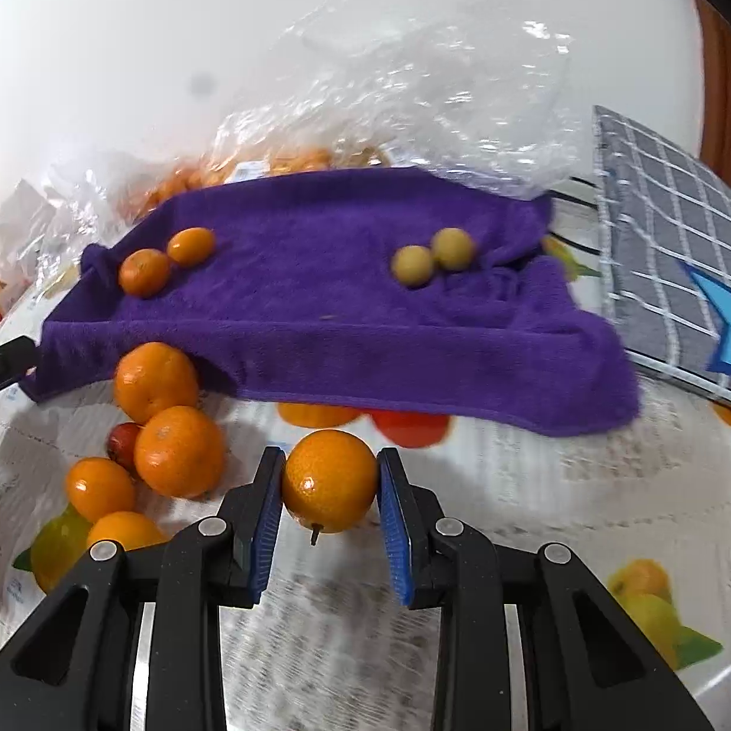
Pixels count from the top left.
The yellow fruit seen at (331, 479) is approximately 1.1 in in width.
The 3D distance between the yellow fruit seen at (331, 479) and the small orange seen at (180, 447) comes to 2.6 in.
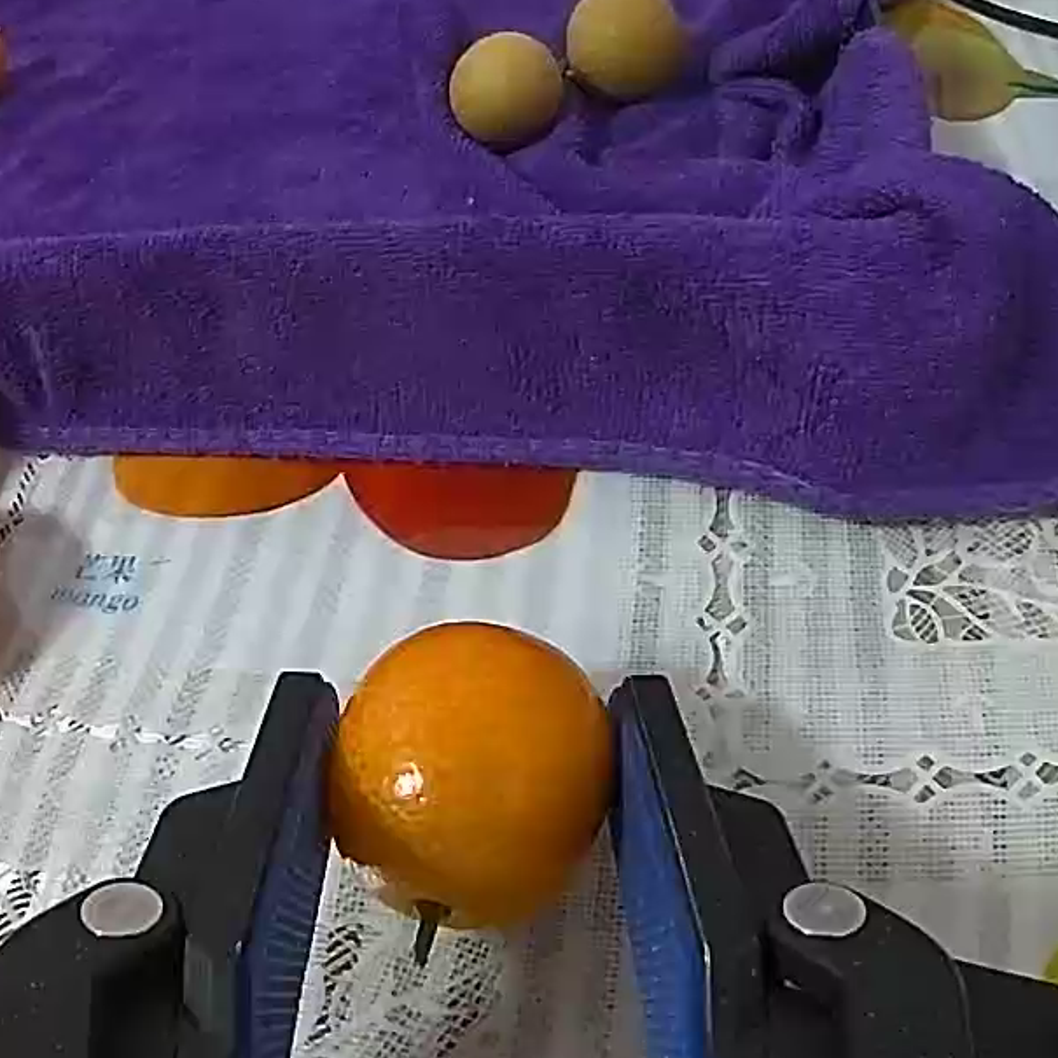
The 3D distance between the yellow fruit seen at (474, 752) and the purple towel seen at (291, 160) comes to 6.6 in.
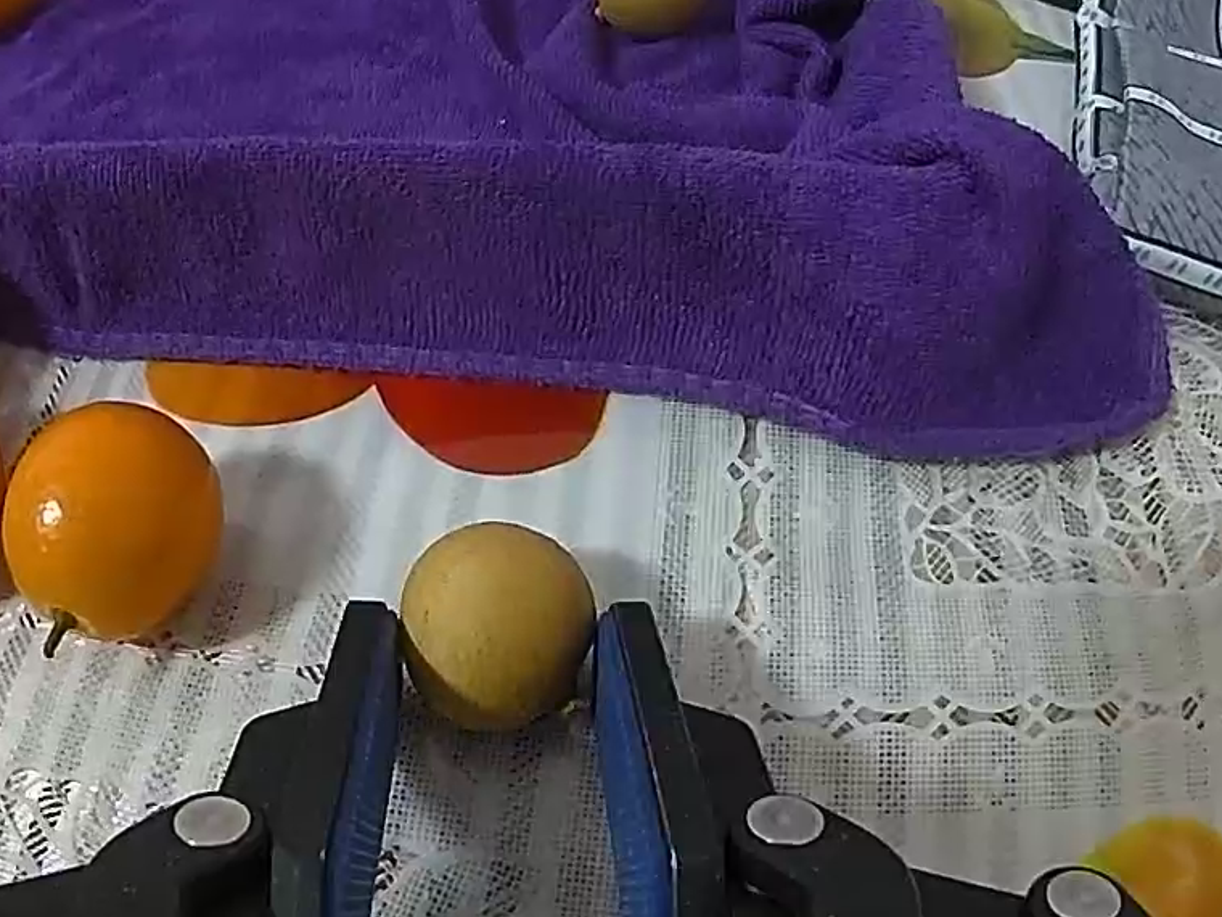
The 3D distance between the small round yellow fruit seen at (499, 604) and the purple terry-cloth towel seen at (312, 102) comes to 5.5 in.
